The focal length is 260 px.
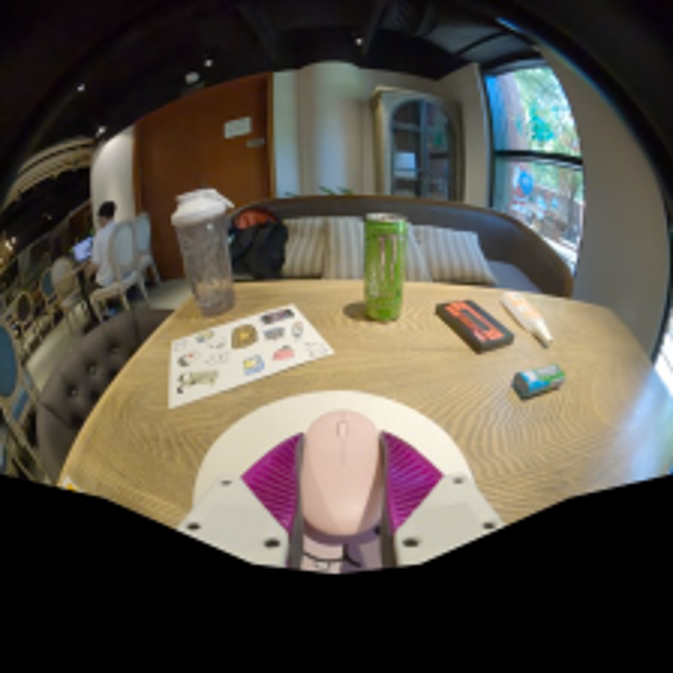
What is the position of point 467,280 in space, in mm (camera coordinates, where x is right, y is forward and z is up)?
(550, 1000, 232)

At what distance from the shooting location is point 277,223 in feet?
4.276

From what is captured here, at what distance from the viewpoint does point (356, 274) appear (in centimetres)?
101.7

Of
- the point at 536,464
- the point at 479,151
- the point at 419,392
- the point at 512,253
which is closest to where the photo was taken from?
the point at 536,464

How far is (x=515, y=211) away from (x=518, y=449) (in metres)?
2.188

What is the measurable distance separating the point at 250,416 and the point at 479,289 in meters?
0.476

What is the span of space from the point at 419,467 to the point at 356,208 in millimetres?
1436

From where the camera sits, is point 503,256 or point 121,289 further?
point 121,289

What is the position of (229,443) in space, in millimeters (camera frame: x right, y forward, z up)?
(-99, 215, -100)

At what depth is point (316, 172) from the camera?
2.345 metres

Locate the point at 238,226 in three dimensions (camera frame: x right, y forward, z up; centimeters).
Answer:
(-55.1, 131.5, 61.1)

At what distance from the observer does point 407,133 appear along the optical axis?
6.202 ft

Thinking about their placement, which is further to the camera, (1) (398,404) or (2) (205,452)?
(1) (398,404)

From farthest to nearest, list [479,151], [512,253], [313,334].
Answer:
[479,151]
[512,253]
[313,334]

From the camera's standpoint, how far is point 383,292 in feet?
1.180

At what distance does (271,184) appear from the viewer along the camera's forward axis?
2412 millimetres

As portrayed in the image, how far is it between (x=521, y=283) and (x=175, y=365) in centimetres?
129.3

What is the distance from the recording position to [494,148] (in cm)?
147.3

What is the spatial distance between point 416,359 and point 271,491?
0.836 ft

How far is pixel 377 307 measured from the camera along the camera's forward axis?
14.70 inches

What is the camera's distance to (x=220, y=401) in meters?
0.262

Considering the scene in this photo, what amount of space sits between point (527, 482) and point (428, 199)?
1458 mm

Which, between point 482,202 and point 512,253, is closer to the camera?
point 512,253
